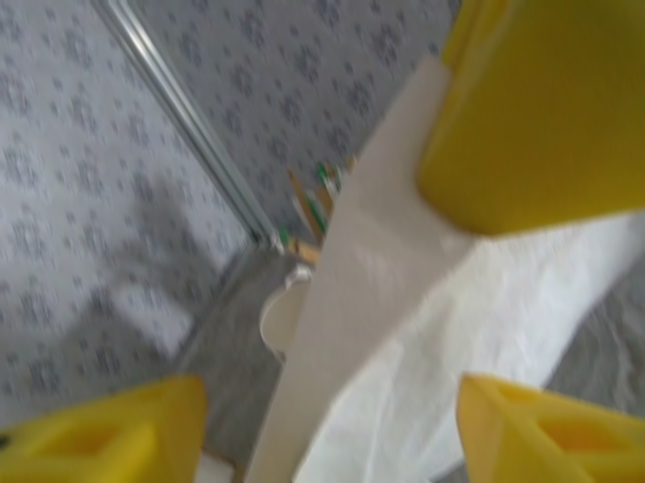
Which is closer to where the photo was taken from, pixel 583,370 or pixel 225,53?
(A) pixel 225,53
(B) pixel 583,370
B

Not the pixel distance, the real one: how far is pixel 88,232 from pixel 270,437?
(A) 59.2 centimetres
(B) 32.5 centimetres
A

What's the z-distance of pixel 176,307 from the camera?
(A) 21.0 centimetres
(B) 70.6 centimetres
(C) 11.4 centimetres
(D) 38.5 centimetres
B

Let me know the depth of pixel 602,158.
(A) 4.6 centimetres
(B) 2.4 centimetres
A

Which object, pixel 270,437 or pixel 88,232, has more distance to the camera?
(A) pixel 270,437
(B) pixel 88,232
B

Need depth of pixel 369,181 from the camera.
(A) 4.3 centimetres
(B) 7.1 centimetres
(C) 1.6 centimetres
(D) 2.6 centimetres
B

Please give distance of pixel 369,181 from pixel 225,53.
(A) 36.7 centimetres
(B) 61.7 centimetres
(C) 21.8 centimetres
B

